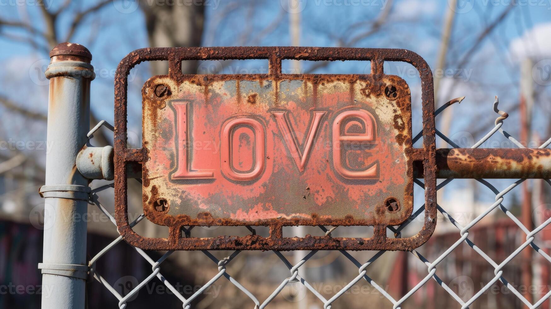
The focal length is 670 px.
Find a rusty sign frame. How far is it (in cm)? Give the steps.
Pixel: (275, 223)
Opposite edges: (114, 146), (436, 155)
Size in pixels = sqrt((436 - 114)**2 + (155 - 146)**2) = 322 px
Real size ~ 39.7 cm
Distance = focal length * real size / size in pixels = 670 * 39.7 / 322 = 82.6 cm
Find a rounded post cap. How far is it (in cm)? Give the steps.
Pixel: (70, 50)
Opposite edges: (52, 49), (91, 54)
Size in pixels = sqrt((91 - 52)**2 + (54 - 49)**2) = 39 px
Real size ~ 5.1 cm
Distance = focal length * real size / size in pixels = 670 * 5.1 / 39 = 87.6 cm
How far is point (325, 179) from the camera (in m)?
0.828
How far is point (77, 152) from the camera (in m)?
0.852
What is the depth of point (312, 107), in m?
0.836
